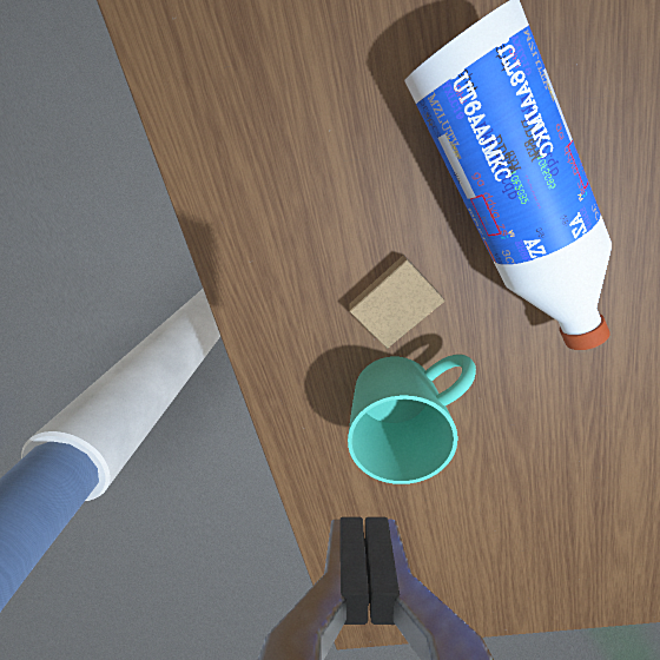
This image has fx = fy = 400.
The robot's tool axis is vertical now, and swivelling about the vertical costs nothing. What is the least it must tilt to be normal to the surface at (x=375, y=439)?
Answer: 85 degrees
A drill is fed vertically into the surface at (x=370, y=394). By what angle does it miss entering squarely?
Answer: 86 degrees
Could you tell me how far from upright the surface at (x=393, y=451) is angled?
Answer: 5 degrees
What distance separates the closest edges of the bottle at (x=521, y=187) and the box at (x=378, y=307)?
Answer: 4.4 centimetres
